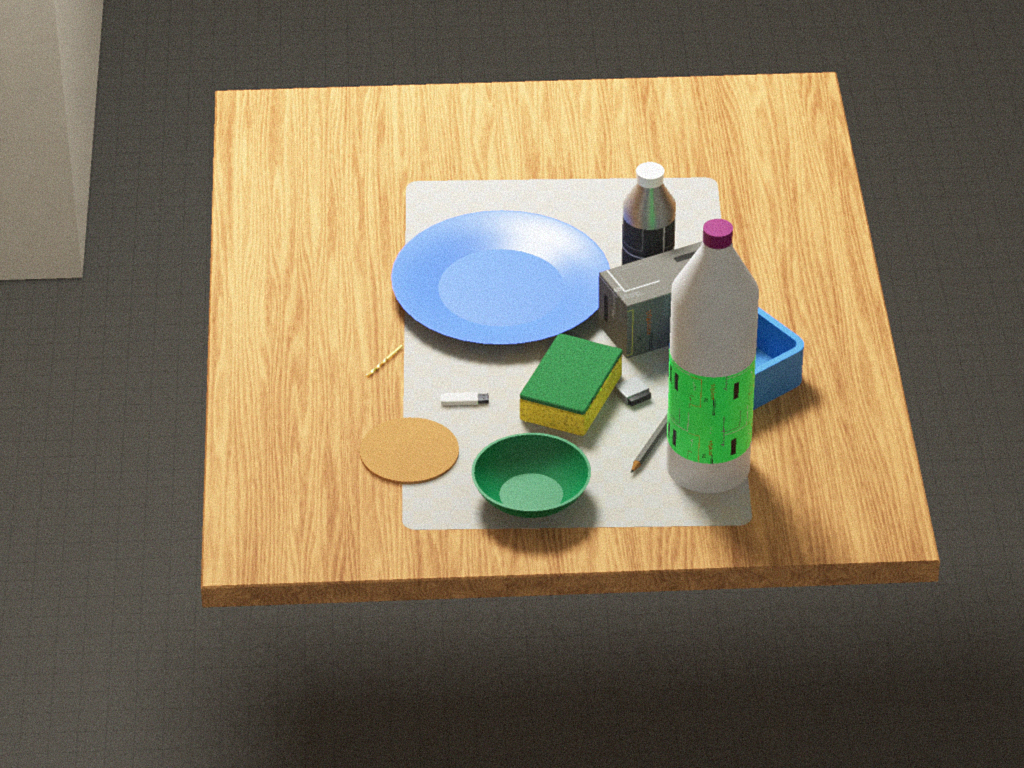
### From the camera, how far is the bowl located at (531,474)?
3.67 m.

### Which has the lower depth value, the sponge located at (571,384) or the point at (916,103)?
The sponge located at (571,384).

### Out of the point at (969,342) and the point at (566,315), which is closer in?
The point at (566,315).

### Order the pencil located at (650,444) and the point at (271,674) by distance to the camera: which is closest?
The pencil located at (650,444).

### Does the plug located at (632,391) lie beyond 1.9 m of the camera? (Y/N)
Y.

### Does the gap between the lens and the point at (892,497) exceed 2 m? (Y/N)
Y.

